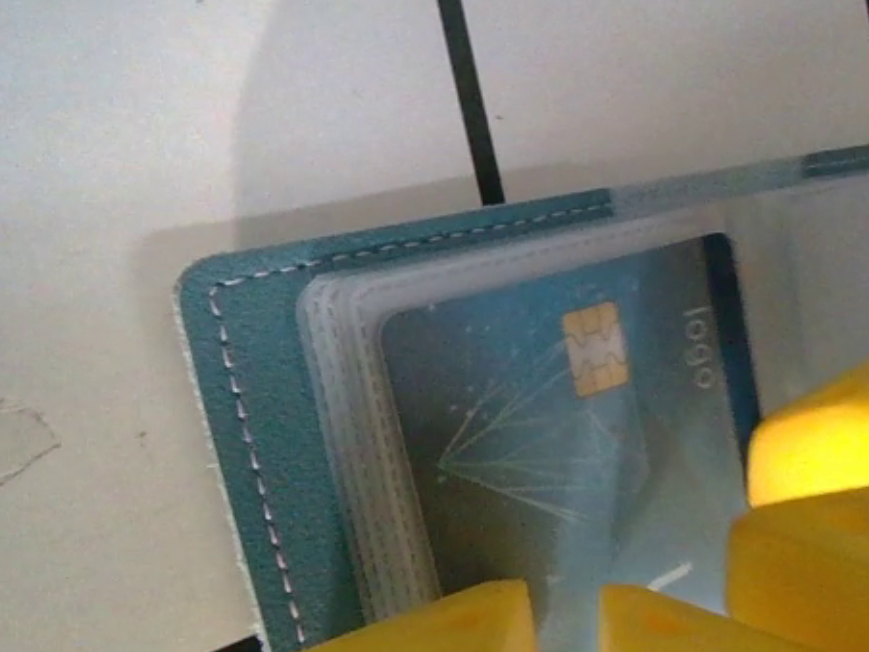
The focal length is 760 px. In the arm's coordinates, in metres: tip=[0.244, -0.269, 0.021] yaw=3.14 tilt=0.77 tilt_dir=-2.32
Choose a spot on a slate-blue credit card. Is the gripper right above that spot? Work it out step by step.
Slate-blue credit card: pixel (577, 406)
Where the gripper would land: (544, 614)
Error right in the image ≈ 0.004 m
Error up in the image ≈ 0.026 m
Image right, in the arm's axes = (cos(yaw), sin(yaw)) = (cos(3.14), sin(3.14)) = (-1.000, 0.002)
Image up, in the arm's axes = (-sin(yaw), cos(yaw)) = (-0.002, -1.000)
Move = error right * image right + error up * image up = 0.004 * (-1.000, 0.002) + 0.026 * (-0.002, -1.000) = (-0.004, -0.026) m
Goal = tip + move = (0.244, -0.269) + (-0.004, -0.026) = (0.240, -0.295) m
Length of the move = sqrt((-0.004)^2 + (-0.026)^2) = 0.026 m
Lined up (within 0.02 m)? 0.026 >= 0.02, so no
